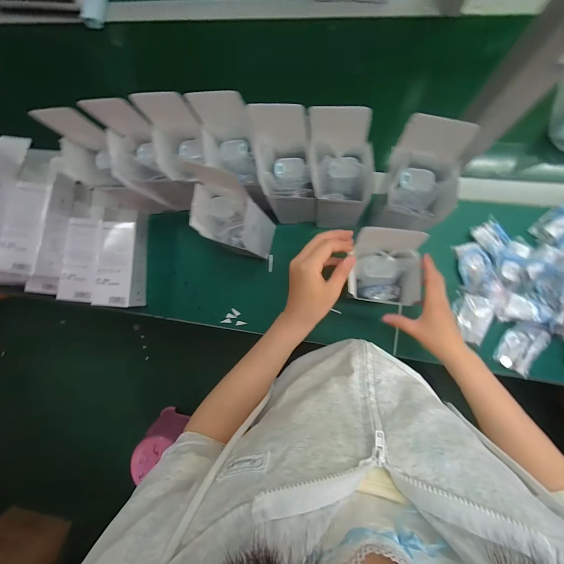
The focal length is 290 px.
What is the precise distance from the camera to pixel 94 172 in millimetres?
472

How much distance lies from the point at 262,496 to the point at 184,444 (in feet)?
0.557

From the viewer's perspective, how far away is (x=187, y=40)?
0.779 meters

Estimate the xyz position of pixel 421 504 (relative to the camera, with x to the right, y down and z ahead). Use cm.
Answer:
(8.5, 13.6, 17.5)

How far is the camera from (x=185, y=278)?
61.3 centimetres

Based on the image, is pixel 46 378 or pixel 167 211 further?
pixel 46 378

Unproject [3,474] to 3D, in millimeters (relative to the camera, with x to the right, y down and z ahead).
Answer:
(-1397, 967, 1436)

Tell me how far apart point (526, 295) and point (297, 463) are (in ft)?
1.651

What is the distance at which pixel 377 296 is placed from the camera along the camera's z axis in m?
0.419

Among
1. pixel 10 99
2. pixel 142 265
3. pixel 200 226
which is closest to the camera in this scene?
pixel 200 226

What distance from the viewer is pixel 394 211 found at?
1.325 feet

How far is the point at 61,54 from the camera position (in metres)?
1.134

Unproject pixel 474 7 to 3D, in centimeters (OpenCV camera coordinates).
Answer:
(34.1, -48.4, 50.5)

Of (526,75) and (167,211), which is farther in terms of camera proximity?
(167,211)

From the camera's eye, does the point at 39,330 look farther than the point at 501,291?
Yes

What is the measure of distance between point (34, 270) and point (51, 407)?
160.3 centimetres

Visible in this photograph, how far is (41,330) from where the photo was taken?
1.567 metres

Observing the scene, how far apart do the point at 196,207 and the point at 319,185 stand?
6.79 inches

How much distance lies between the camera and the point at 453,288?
51.0 cm

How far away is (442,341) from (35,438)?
6.903 ft

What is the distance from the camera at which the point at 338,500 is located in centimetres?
17.6

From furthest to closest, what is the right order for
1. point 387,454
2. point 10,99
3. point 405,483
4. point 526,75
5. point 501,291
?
point 10,99 → point 501,291 → point 526,75 → point 387,454 → point 405,483

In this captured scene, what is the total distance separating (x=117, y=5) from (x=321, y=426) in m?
0.949
